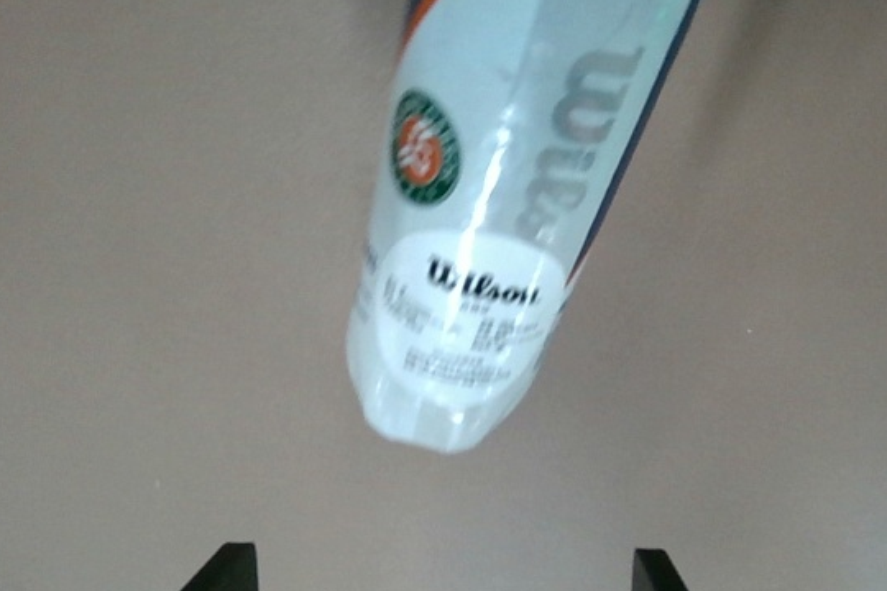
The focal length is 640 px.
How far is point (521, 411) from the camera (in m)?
0.330
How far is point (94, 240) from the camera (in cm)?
28.0
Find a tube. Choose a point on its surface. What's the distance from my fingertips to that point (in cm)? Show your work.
Where the fingertips would meet: at (446, 585), depth ≈ 16.4 cm
Tube: at (537, 51), depth ≈ 14.7 cm
Ahead = object depth - fingertip depth = 14.7 - 16.4 = -1.7 cm
Right of the fingertips ≈ 2.2 cm
Down from the fingertips ≈ -13.1 cm
Total distance = √(ahead² + right² + down²) = √((-1.7)² + 2.2² + (-13.1)²) = 13.4 cm
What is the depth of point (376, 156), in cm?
24.6
